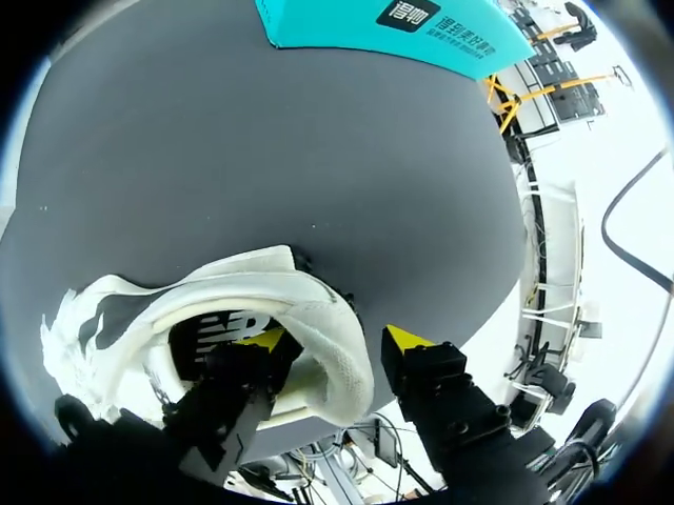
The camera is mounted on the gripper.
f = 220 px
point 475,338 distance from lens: 147 cm
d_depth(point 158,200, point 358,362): 4 cm
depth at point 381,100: 19 cm
